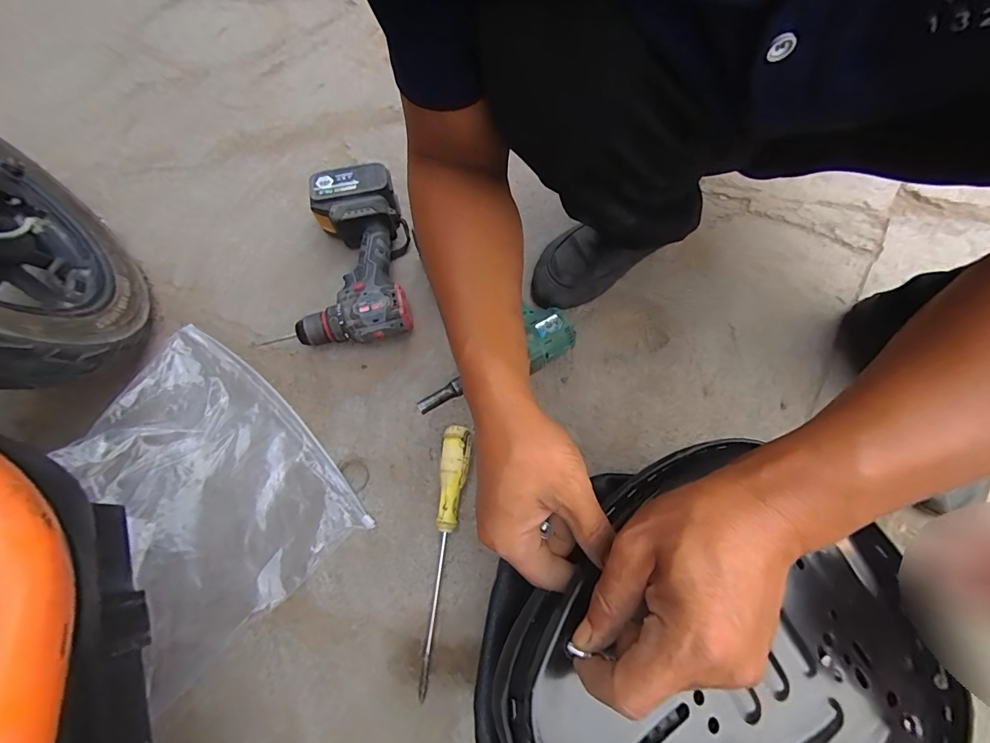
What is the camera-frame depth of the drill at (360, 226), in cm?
57.2
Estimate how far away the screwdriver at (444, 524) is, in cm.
44.1
